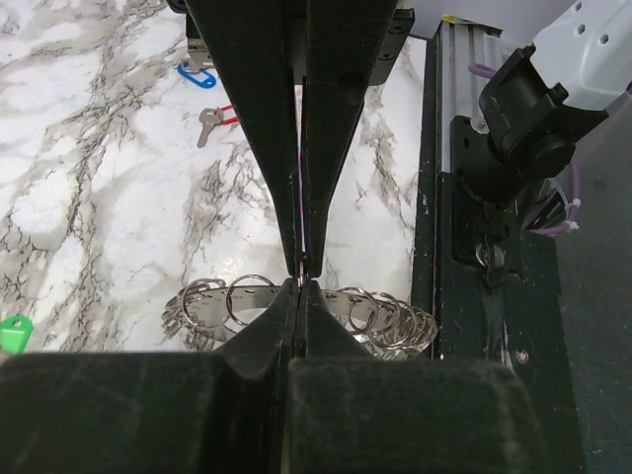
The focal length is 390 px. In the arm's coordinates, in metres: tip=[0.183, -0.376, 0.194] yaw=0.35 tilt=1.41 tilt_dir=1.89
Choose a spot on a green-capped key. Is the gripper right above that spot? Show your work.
Green-capped key: pixel (16, 328)
Going straight down, the gripper lands at: (275, 380)
Offset right in the image ≈ -0.193 m
Offset up in the image ≈ 0.030 m
Image right, in the arm's axes = (cos(yaw), sin(yaw)) = (cos(0.35), sin(0.35)) = (0.939, 0.343)
Image up, in the arm's axes = (-sin(yaw), cos(yaw)) = (-0.343, 0.939)
Move = offset right · image right + offset up · image up = -0.193 · (0.939, 0.343) + 0.030 · (-0.343, 0.939) = (-0.192, -0.038) m
Goal = tip + move = (0.183, -0.376) + (-0.192, -0.038) = (-0.009, -0.414) m
Distance to move = √((-0.192)² + (-0.038)²) = 0.196 m
Lined up (within 0.02 m)? 0.196 ≥ 0.02, so no
